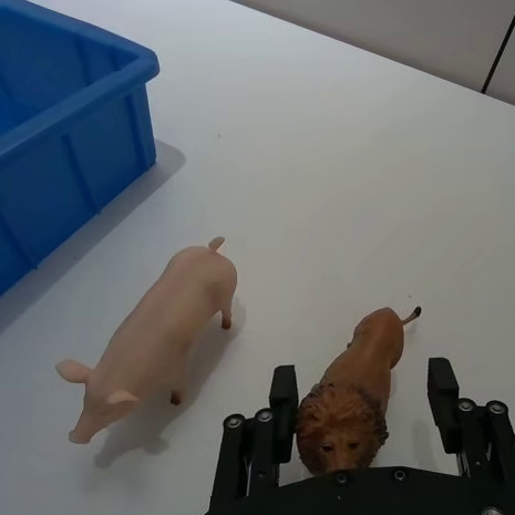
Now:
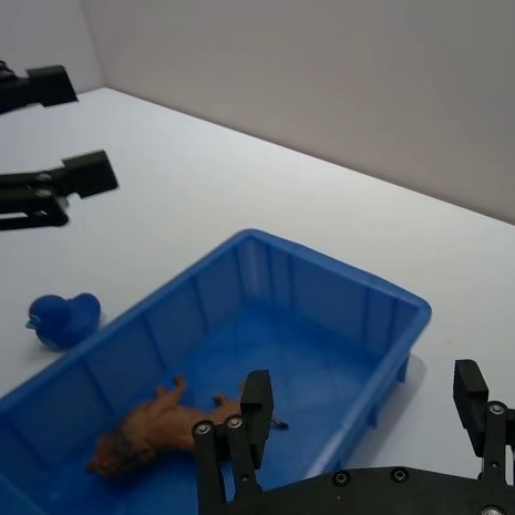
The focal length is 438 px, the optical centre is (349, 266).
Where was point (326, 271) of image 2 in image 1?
[18, 17]
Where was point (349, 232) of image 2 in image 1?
[118, 26]
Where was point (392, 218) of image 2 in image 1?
[180, 18]
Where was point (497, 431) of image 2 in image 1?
on the gripper
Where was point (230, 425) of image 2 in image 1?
on the gripper
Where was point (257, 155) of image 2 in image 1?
out of view
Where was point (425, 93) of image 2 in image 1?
out of view
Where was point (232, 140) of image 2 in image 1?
out of view
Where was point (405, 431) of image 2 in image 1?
[141, 217]
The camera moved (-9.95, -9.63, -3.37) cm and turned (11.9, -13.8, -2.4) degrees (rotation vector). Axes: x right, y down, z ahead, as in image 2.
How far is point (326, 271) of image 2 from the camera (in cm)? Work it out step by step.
Same point in image 1: (18, 17)
Lens distortion: small
With the camera's turn undone = (18, 17) rotated by (-11.9, 13.8, 2.4) degrees = (186, 140)
Disparity in x = 186 - 326 = -140 px
Pixels from centre = 186 - 349 = -163 px
Depth = (focal length * move right - pixels from centre * move ahead) / disparity = (438 * (-9.95) - (-163) * (-3.37)) / (-140) = (-4358.1 - 549.31) / (-140) = -4907.41 / (-140) = 35.1 cm
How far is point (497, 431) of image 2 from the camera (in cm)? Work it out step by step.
Same point in image 1: it moves with the camera, so can't triangulate
Estimated depth ≈ 14.4 cm
